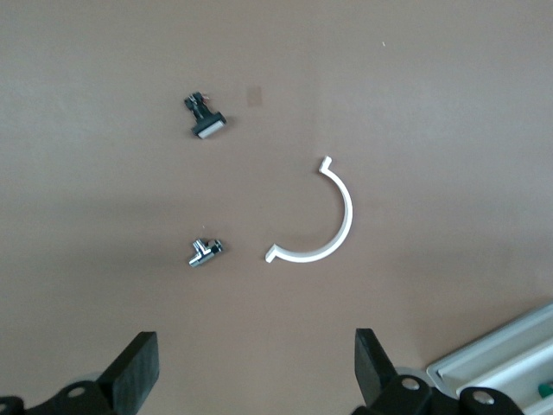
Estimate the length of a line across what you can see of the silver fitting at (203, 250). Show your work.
Physical size ≈ 3.6 cm
Edge pixels: (196, 239), (208, 258)
Size in pixels = sqrt((208 - 196)^2 + (258 - 239)^2) = 22 px
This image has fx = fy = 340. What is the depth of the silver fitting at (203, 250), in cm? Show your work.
Depth = focal length * physical size / size in pixels = 340 * 3.6 / 22 = 55.6 cm
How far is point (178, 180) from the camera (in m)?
0.532
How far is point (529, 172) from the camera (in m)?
0.549
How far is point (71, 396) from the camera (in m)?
0.101
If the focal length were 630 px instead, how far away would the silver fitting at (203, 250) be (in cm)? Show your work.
Depth = focal length * physical size / size in pixels = 630 * 3.6 / 22 = 103.1 cm
